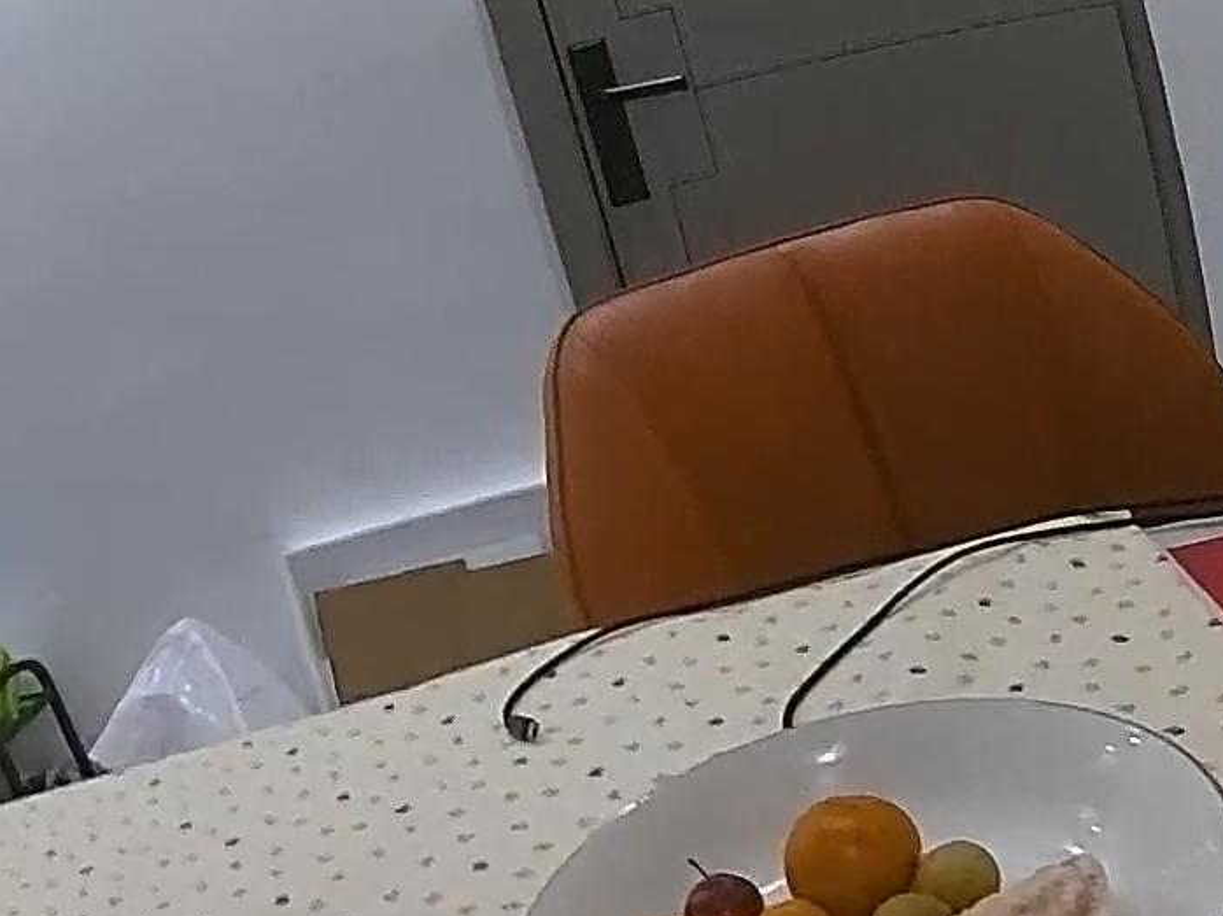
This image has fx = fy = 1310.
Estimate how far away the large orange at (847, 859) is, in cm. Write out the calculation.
Real span ≈ 3.7 cm
Opposite edges: (817, 902), (888, 802)
Span in pixels = sqrt((888 - 817)^2 + (902 - 802)^2) = 123 px
Depth = focal length * real span / span in pixels = 1310 * 3.7 / 123 = 39.4 cm
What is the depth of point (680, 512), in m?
0.76
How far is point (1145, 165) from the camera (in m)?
1.68
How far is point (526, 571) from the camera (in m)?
1.86
